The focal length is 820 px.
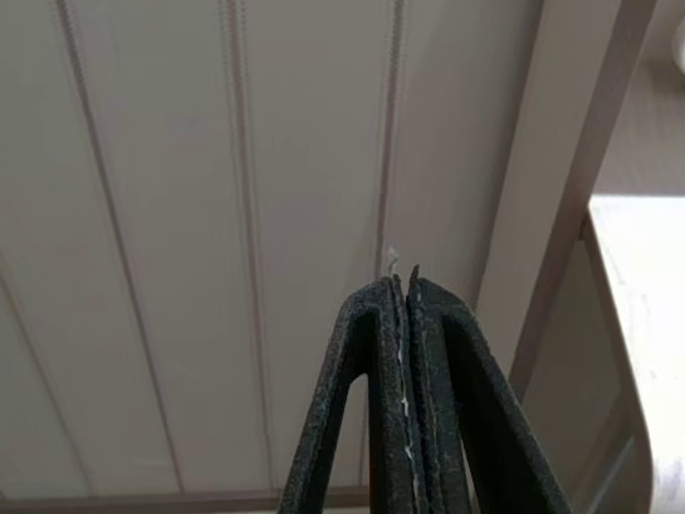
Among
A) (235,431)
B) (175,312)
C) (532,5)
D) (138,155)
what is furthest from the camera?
(235,431)

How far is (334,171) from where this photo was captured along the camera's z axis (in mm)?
747

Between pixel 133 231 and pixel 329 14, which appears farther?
pixel 133 231

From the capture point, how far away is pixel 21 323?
0.881m

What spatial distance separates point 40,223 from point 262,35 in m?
0.290

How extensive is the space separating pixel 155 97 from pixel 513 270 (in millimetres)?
327

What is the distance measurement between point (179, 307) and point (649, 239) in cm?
50.3

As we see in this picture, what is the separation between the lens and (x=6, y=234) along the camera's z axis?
2.586ft

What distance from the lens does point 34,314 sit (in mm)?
871

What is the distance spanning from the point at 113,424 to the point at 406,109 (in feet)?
1.877

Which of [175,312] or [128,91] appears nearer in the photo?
[128,91]

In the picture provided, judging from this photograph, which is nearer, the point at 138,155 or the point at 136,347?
the point at 138,155

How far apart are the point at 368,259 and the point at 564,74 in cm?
33.5

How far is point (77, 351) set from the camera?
0.914m

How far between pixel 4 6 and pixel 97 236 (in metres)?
0.235

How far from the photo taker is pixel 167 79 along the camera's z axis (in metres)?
0.678

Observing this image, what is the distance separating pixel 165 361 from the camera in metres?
0.935

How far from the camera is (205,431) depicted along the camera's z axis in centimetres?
104.0

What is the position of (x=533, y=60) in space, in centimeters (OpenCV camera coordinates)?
(14.3, -14.6, 63.5)

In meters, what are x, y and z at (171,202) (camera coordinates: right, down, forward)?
(-0.158, -0.049, 0.768)

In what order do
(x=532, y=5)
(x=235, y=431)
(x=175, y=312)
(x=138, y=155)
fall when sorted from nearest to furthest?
(x=532, y=5), (x=138, y=155), (x=175, y=312), (x=235, y=431)

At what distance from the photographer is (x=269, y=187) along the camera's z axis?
0.759m

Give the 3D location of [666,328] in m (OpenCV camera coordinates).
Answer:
(0.185, 0.041, 0.472)
